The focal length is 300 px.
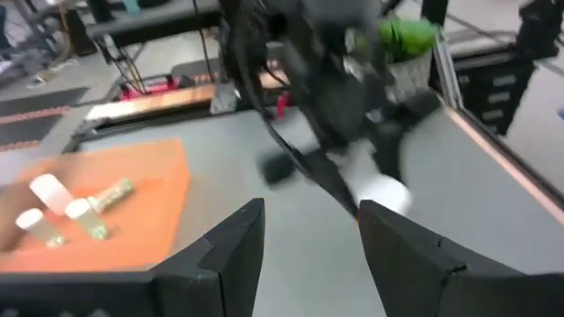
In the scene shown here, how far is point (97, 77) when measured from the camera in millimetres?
3114

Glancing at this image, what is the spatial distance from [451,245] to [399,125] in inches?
8.25

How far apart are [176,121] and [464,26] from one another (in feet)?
10.394

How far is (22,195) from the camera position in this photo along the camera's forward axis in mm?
446

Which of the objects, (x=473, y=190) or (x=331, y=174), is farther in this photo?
(x=473, y=190)

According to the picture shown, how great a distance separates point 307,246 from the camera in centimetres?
35.8

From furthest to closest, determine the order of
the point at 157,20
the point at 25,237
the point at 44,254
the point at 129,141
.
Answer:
the point at 157,20
the point at 129,141
the point at 25,237
the point at 44,254

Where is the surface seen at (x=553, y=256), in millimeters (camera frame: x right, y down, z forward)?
(287, 103, 305)

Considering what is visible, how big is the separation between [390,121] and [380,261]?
196 millimetres

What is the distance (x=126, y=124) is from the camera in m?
0.639

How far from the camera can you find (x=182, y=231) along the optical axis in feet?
1.322

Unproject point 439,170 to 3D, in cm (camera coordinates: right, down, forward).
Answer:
(22.4, 1.8, 41.7)

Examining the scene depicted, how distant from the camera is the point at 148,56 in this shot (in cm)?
333.0

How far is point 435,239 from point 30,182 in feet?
1.902

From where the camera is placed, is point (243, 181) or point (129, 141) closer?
point (243, 181)

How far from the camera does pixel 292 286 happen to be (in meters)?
0.324

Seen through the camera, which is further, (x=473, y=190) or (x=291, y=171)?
(x=473, y=190)

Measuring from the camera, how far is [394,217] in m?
0.088

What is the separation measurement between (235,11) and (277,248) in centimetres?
38.4

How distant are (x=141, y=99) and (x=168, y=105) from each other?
9.6 centimetres

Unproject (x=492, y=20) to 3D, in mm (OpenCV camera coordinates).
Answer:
(2038, -1336, 2816)

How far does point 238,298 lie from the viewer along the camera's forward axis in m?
0.070

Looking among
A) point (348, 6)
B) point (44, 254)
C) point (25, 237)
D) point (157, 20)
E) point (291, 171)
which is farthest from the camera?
point (157, 20)
